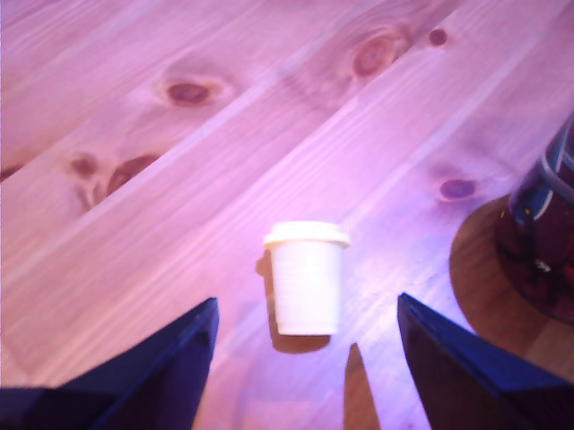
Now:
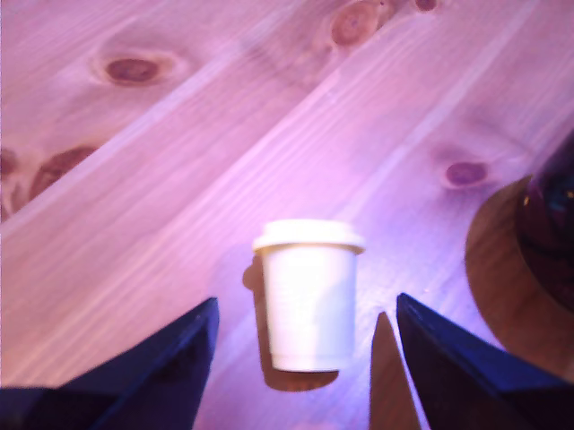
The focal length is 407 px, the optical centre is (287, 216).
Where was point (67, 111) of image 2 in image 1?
[136, 125]
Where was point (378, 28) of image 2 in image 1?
[393, 60]
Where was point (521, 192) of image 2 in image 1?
[502, 207]
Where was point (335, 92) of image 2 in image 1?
[353, 116]
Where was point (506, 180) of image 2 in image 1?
[492, 196]
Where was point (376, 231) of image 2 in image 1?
[377, 233]
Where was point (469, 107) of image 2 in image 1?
[466, 132]
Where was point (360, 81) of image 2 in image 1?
[375, 107]
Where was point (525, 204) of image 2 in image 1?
[501, 217]
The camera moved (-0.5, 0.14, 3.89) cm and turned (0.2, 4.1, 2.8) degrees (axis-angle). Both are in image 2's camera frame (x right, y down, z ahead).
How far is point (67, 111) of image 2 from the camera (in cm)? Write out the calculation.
Same point in image 1: (136, 125)
Lens distortion: small
Corrected for the turn = (136, 125) rotated by (-0.2, -4.1, -2.8) degrees = (98, 132)
Parallax in x = 98 − 67 = 31 px
Pixels from centre = 98 − 287 = -189 px
Depth = (focal length × move right − pixels from centre × move ahead) / parallax = (407 × (-0.5) − (-189) × 3.89) / 31 = (-203.5 − (-735.21)) / 31 = 531.71 / 31 = 17.2 cm
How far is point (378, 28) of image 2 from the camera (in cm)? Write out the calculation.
Same point in image 1: (393, 60)
Lens distortion: small
Corrected for the turn = (393, 60) rotated by (-0.2, -4.1, -2.8) degrees = (355, 60)
Parallax in y = 60 − 28 = 32 px
Pixels from centre = 60 − 216 = -156 px
Depth = (focal length × move down − pixels from centre × move ahead) / parallax = (407 × 0.14 − (-156) × 3.89) / 32 = (56.98 − (-606.84)) / 32 = 663.82 / 32 = 20.7 cm
